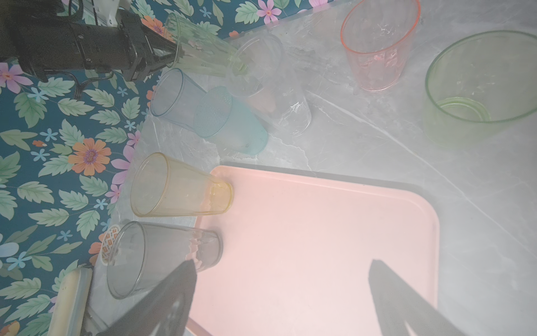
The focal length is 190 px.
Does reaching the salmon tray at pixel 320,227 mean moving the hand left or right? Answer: right
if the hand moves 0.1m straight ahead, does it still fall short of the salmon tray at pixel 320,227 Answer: Yes.
